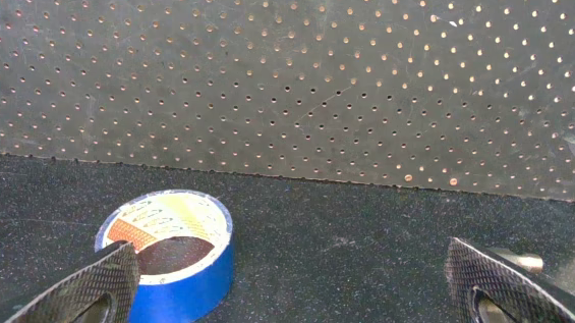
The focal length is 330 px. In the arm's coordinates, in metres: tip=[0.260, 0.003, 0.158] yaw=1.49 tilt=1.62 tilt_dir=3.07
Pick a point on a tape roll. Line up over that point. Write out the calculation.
Tape roll: at (167, 252)
Where the gripper would land: below the image
Error right in the image ≈ -0.105 m
Error up in the image ≈ 0.118 m
Image right, in the arm's axes = (cos(yaw), sin(yaw)) = (cos(1.49), sin(1.49)) = (0.081, 0.997)
Image up, in the arm's axes = (-sin(yaw), cos(yaw)) = (-0.997, 0.081)
Move = error right × image right + error up × image up = -0.105 × (0.081, 0.997) + 0.118 × (-0.997, 0.081) = (-0.126, -0.095) m
Target = tip + move = (0.260, 0.003) + (-0.126, -0.095) = (0.134, -0.092) m
Length of the move = √((-0.126)² + (-0.095)²) = 0.158 m
Lined up before moving (within 0.02 m)? 0.158 ≥ 0.02, so no
